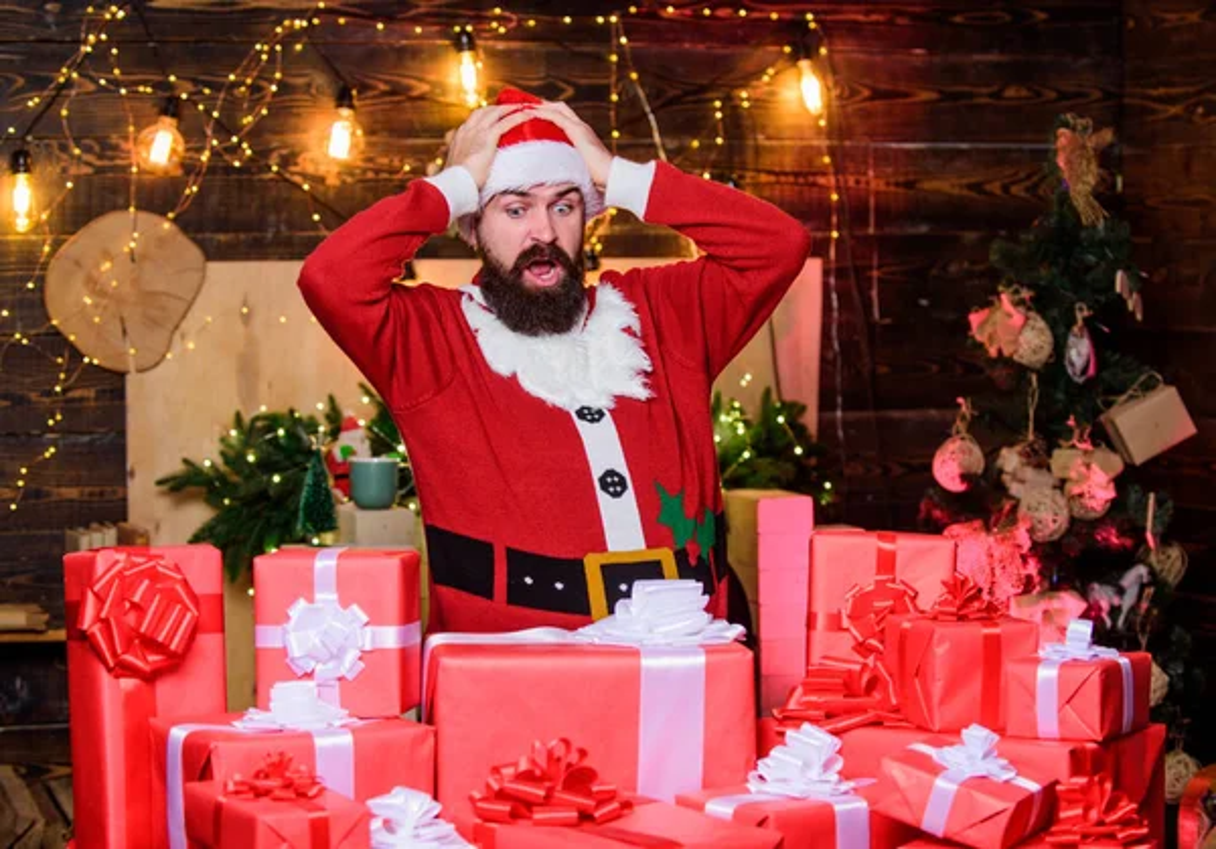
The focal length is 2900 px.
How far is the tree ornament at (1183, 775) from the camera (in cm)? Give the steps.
Edge pixels: (1175, 748), (1175, 804)
Real span ≈ 10.9 cm
Apparent span = 804 − 748 = 56 px
Distance from the camera = focal length × real span ÷ apparent span = 2900 × 10.9 ÷ 56 = 564.5 cm
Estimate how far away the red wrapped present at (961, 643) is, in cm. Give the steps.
Edge pixels: (957, 573), (956, 733)
Real span ≈ 19.7 cm
Apparent span = √((957 − 956)² + (733 − 573)²) = 160 px
Distance from the camera = focal length × real span ÷ apparent span = 2900 × 19.7 ÷ 160 = 357.1 cm
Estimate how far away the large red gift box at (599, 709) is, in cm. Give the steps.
Edge pixels: (425, 719), (755, 719)
Real span ≈ 39.3 cm
Apparent span = 755 − 425 = 330 px
Distance from the camera = focal length × real span ÷ apparent span = 2900 × 39.3 ÷ 330 = 345.4 cm
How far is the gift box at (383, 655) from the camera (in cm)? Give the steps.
Edge pixels: (355, 547), (356, 716)
Real span ≈ 20.6 cm
Apparent span = √((356 − 355)² + (716 − 547)²) = 169 px
Distance from the camera = focal length × real span ÷ apparent span = 2900 × 20.6 ÷ 169 = 353.5 cm
